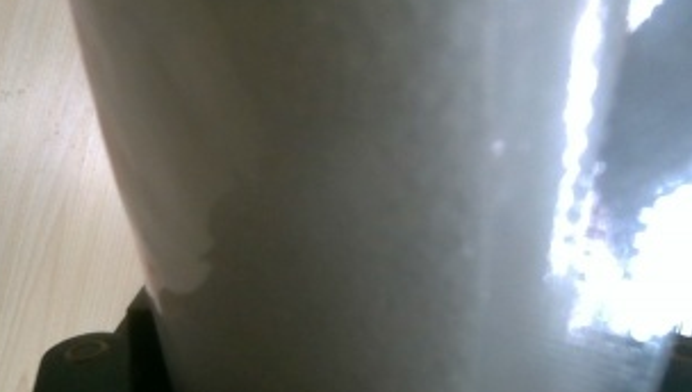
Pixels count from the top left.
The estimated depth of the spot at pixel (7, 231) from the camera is 8.3 inches.
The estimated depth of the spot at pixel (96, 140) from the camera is 10.7 inches.
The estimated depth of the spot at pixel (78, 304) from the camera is 11.2 inches.
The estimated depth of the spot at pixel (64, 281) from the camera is 10.5 inches.
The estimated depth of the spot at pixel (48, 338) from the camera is 10.2 inches.
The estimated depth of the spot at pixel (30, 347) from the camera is 9.6 inches.
